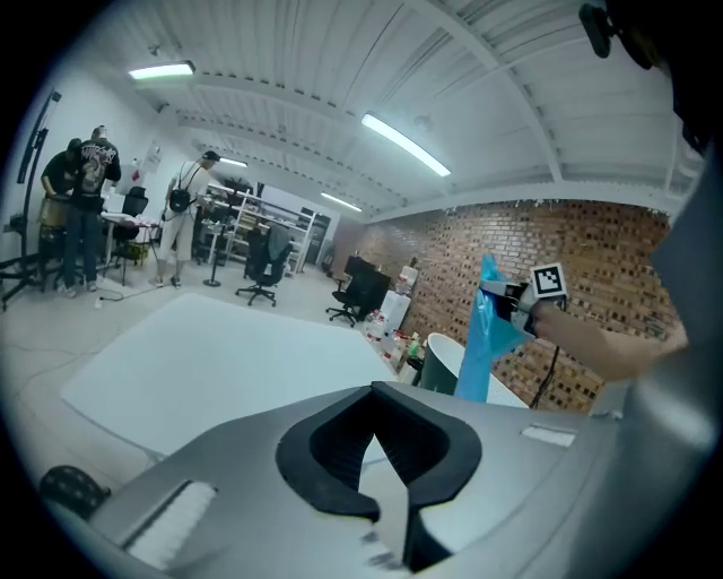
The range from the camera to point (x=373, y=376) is 20.6in.
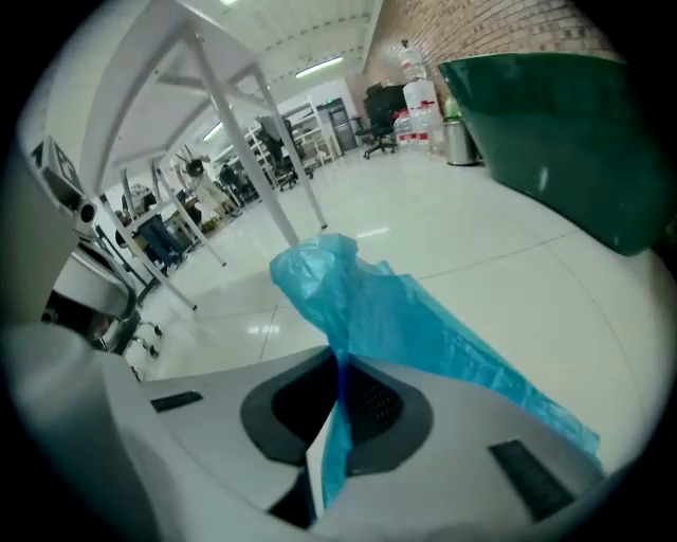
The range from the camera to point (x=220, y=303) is 21.3in.
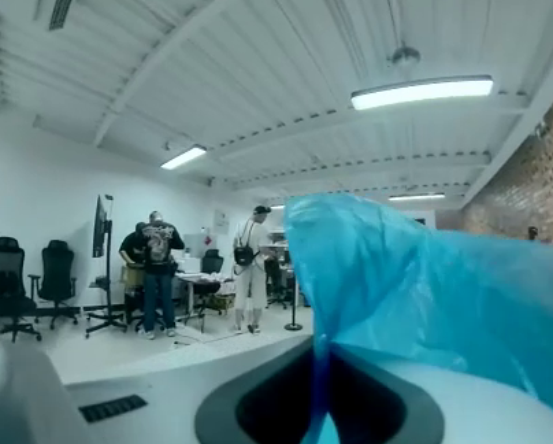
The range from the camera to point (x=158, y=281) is 98.1in.
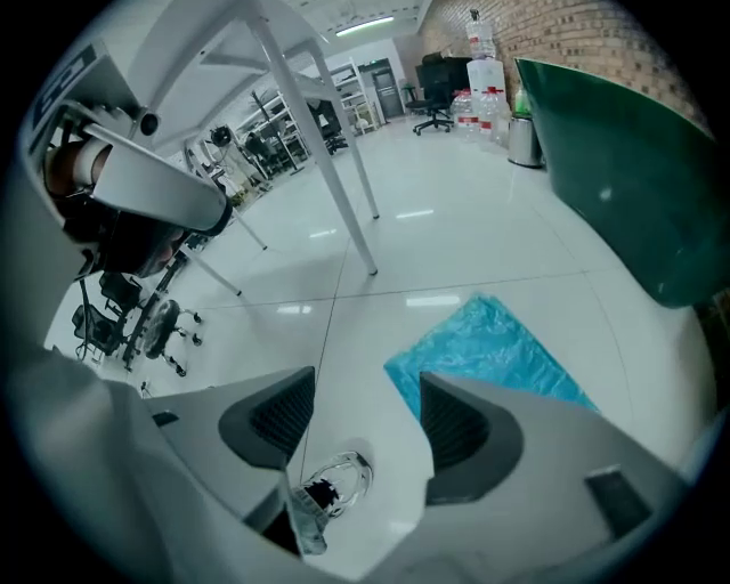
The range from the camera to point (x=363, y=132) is 125.0in.
